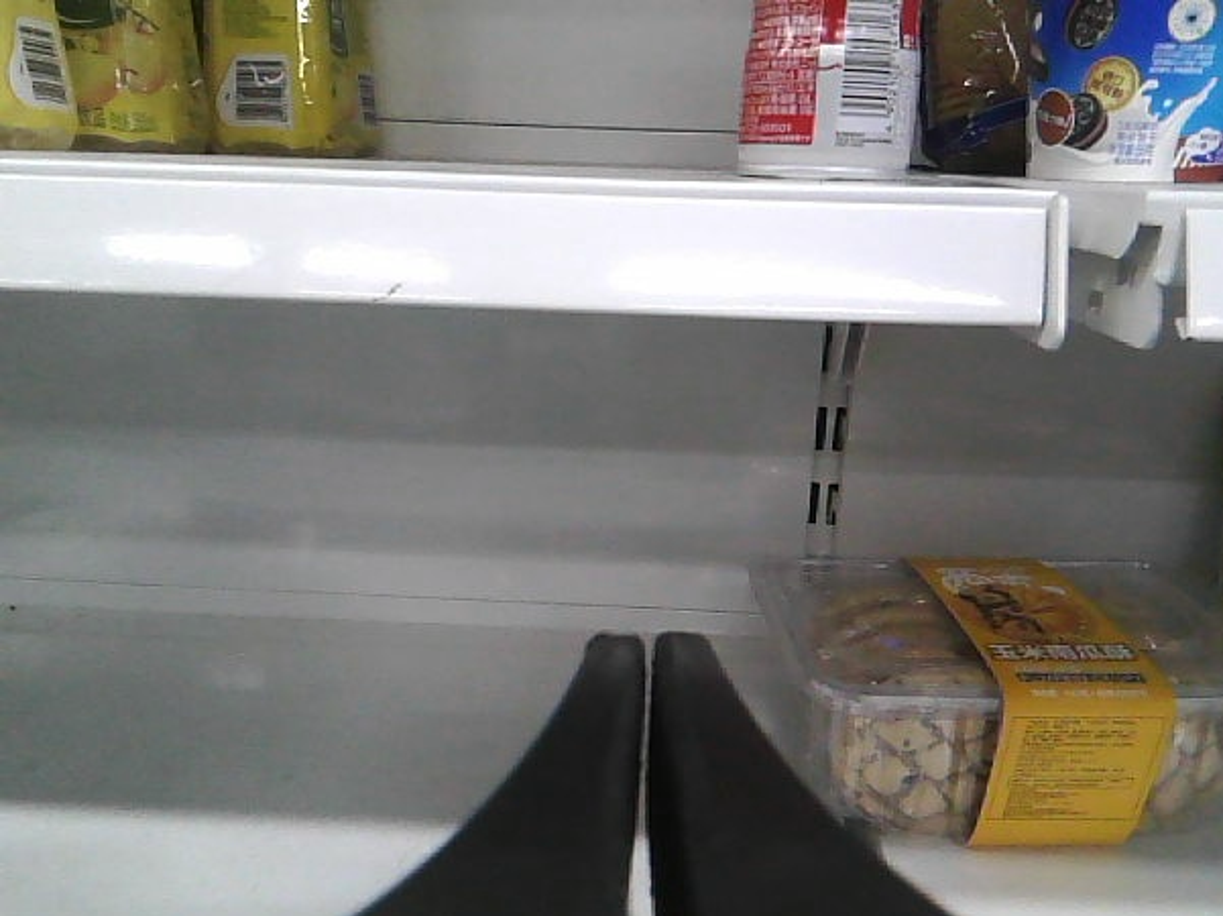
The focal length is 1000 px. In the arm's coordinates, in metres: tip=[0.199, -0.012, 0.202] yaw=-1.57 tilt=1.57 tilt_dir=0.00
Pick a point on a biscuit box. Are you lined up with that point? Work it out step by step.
Biscuit box: at (989, 695)
Going straight down, the gripper lands: below the image
Gap right in the image: about 0.147 m
Gap up in the image: about 0.245 m
Image right, in the arm's axes = (cos(yaw), sin(yaw)) = (cos(-1.57), sin(-1.57)) = (0.001, -1.000)
Image up, in the arm's axes = (-sin(yaw), cos(yaw)) = (1.000, 0.001)
Move = gap right * image right + gap up * image up = 0.147 * (0.001, -1.000) + 0.245 * (1.000, 0.001) = (0.245, -0.147) m
New position = tip + move = (0.199, -0.012) + (0.245, -0.147) = (0.444, -0.159) m
Distance to move = sqrt(0.245^2 + (-0.147)^2) = 0.286 m
Lined up (within 0.02 m)? 0.286 >= 0.02, so no
